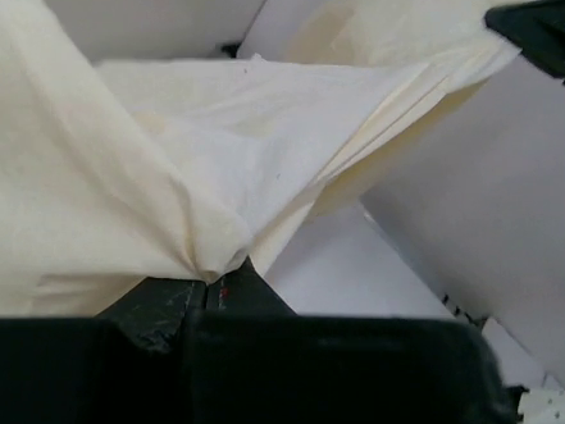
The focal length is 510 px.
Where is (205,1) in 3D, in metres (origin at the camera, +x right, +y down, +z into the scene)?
(-0.135, -0.369, 0.854)

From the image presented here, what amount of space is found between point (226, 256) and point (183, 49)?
0.900 metres

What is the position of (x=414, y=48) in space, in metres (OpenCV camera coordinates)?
(0.104, -0.130, 0.401)

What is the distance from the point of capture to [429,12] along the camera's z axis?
421 mm

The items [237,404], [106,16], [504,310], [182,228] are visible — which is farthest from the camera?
[504,310]

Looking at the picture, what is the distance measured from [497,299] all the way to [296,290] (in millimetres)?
406

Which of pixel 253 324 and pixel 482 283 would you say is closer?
pixel 253 324

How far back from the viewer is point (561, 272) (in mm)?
868

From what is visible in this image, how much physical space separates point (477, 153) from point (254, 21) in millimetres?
517

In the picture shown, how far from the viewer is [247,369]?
33mm

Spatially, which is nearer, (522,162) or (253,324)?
(253,324)

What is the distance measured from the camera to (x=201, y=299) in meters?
0.091

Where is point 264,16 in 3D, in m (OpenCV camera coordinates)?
(-0.037, -0.404, 1.016)

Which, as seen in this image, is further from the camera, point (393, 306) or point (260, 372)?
point (393, 306)

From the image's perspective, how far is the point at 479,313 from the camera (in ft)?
3.240

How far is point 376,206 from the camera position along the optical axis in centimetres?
102.0

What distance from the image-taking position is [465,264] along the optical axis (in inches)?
38.20

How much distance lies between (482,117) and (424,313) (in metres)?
0.346

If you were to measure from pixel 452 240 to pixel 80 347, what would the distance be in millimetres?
988

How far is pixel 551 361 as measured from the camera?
0.948 metres

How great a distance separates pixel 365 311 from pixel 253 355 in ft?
2.731

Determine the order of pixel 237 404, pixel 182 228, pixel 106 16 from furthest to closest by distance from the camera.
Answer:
1. pixel 106 16
2. pixel 182 228
3. pixel 237 404

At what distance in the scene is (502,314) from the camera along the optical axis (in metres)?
0.966
